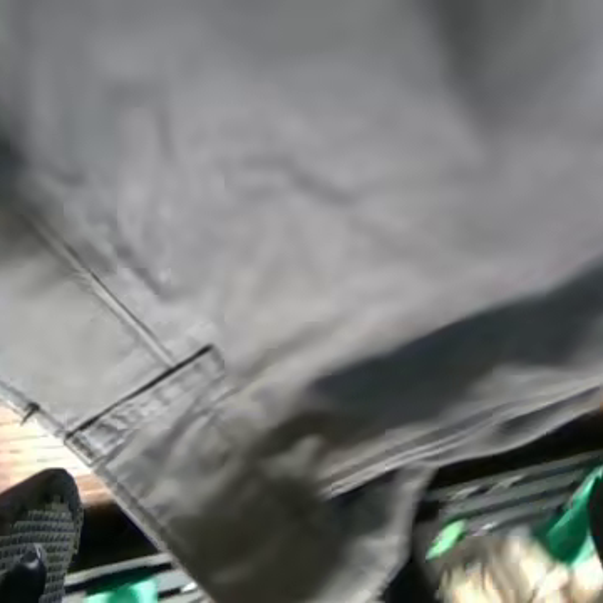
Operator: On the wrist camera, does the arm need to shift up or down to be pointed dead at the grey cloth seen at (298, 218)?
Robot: Up
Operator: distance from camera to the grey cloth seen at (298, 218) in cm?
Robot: 15.5 cm
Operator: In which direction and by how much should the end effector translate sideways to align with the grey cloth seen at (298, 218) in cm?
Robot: 1.0 cm to the left
